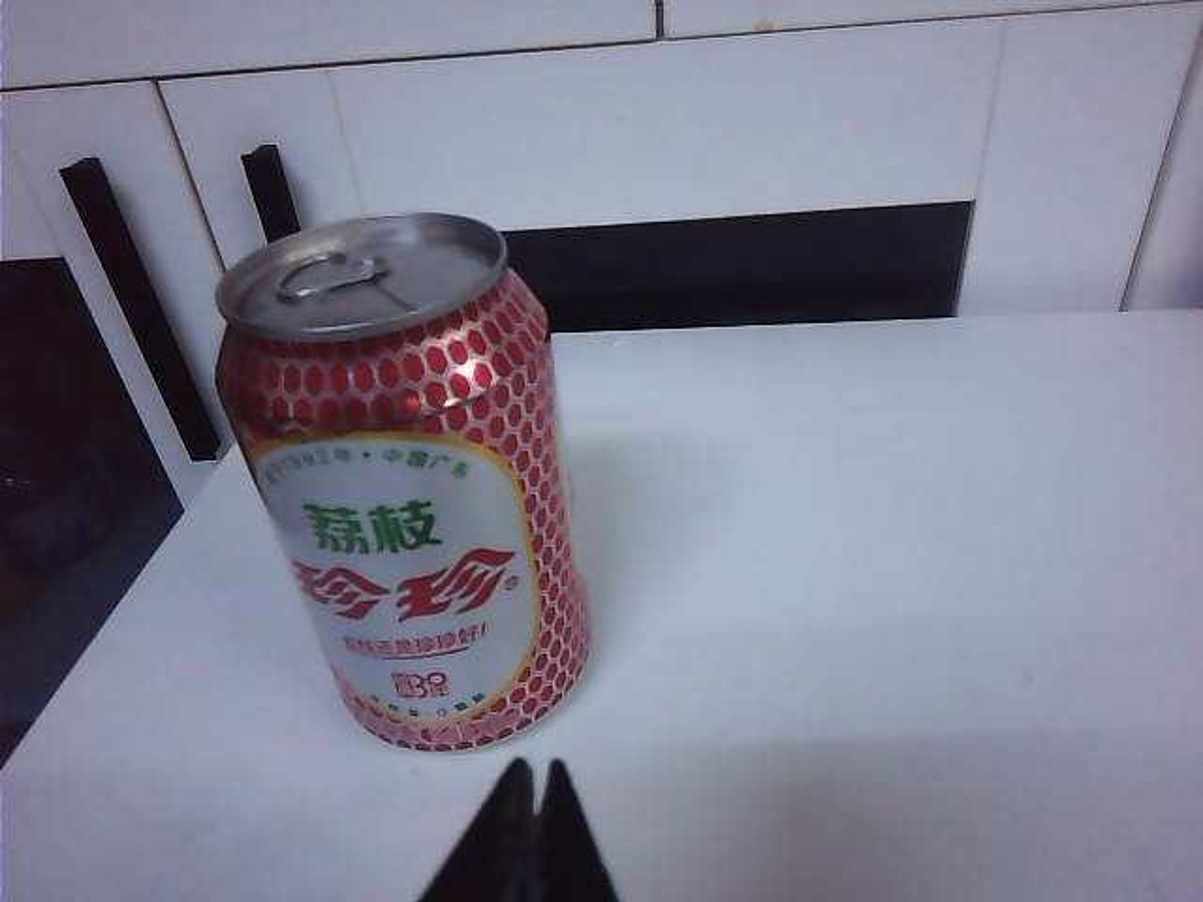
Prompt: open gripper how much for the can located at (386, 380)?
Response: 5.8 cm.

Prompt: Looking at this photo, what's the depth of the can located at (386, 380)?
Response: 14.7 cm.

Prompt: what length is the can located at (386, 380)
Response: 12.0 cm.

